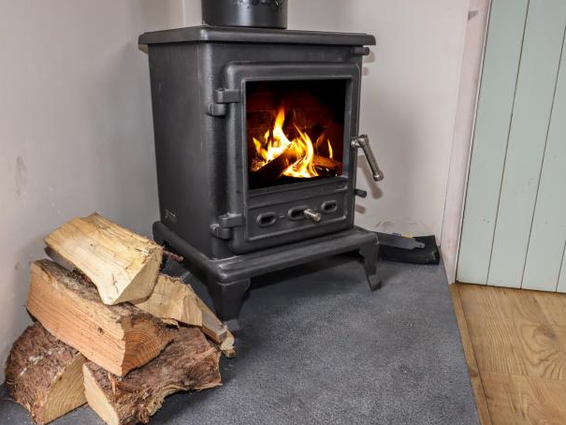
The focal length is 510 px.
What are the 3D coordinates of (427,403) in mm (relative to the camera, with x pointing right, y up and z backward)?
(325, -432, -1152)

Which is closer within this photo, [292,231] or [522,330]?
[292,231]

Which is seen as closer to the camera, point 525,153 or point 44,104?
point 44,104

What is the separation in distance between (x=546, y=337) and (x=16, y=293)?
1.66 meters

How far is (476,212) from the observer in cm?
201

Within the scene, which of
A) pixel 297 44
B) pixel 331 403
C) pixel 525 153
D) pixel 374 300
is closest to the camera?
pixel 331 403

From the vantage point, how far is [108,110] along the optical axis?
1.51 metres

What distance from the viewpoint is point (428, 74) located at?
1869mm

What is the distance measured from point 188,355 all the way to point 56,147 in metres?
0.64

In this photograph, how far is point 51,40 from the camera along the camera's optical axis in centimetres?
126

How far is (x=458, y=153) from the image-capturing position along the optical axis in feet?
6.29

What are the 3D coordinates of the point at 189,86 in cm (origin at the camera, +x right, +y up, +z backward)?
(-25, 33, -134)

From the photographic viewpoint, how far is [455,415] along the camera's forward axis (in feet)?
3.67

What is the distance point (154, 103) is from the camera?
1.56 m

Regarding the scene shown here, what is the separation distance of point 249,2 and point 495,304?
4.67ft

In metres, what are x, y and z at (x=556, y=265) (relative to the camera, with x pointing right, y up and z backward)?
(1.08, -0.21, -2.02)

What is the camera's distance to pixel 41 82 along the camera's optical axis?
4.07 feet

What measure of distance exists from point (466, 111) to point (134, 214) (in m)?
1.24

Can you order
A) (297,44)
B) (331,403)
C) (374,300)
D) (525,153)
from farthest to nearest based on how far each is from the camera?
1. (525,153)
2. (374,300)
3. (297,44)
4. (331,403)

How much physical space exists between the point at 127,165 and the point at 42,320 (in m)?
0.63

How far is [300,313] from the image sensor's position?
1531mm

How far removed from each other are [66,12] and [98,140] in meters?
0.35

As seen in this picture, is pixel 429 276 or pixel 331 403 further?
pixel 429 276
